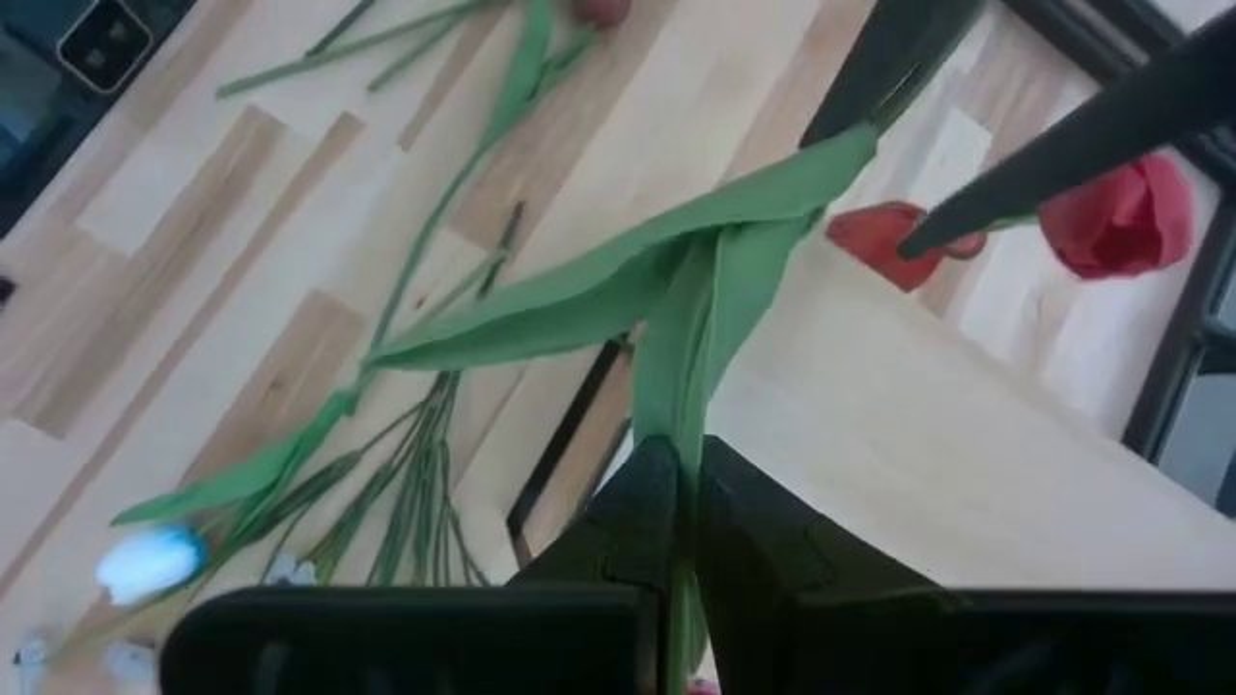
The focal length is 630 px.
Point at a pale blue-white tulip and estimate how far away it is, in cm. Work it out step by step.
Position in the image: (157, 558)
Edge pixels: (136, 533), (163, 587)
Size in the image = sqrt((163 - 136)^2 + (587 - 533)^2) = 60 px
Actual size ≈ 3.1 cm
Depth = focal length * actual size / size in the image = 630 * 3.1 / 60 = 32.5 cm
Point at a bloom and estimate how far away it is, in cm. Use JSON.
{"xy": [1117, 222], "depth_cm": 15.8}
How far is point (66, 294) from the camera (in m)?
0.34
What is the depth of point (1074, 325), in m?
0.51
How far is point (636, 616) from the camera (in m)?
0.04
